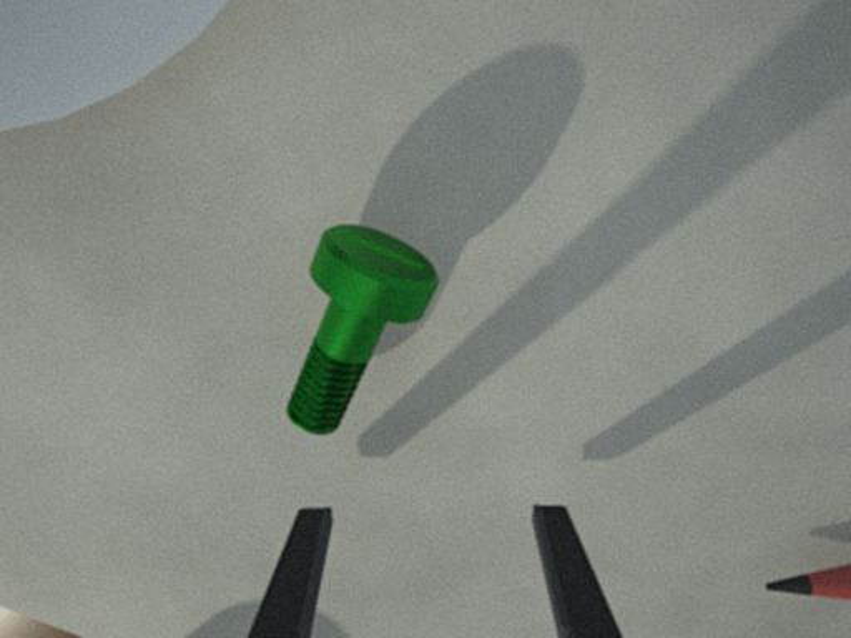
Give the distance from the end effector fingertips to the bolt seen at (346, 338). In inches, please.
2.1 inches
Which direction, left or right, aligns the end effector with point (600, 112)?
right
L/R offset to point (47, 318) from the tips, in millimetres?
82 millimetres left
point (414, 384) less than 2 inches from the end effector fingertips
yes
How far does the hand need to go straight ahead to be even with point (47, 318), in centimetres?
0.8 centimetres
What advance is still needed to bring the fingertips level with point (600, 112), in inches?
0.2 inches
